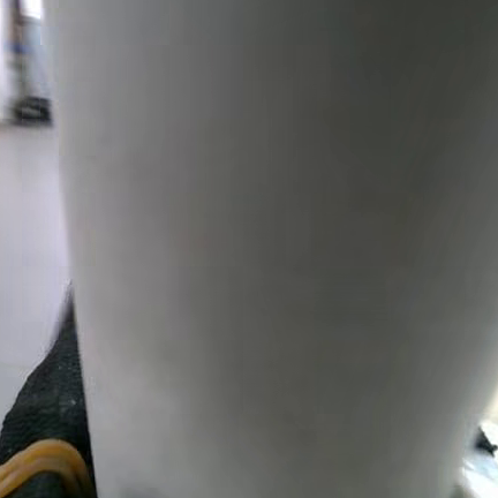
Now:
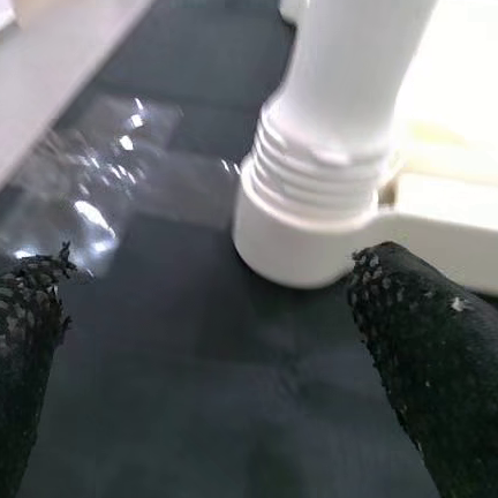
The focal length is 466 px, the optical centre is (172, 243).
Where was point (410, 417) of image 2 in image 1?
on the gripper
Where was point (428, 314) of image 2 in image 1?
on the gripper
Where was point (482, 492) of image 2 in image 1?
on the gripper
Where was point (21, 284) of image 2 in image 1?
on the gripper
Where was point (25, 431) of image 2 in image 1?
on the gripper
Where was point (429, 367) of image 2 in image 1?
on the gripper
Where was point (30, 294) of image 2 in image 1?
on the gripper
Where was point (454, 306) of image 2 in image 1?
on the gripper
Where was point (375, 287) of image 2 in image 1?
on the gripper
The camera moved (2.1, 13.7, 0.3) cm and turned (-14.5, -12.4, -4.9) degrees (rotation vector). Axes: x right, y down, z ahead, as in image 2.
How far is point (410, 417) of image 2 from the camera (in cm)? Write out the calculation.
Same point in image 1: it moves with the camera, so can't triangulate
Depth by eye ≈ 7.8 cm
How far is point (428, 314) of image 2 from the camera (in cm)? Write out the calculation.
Same point in image 1: it moves with the camera, so can't triangulate
Depth by eye ≈ 7.4 cm
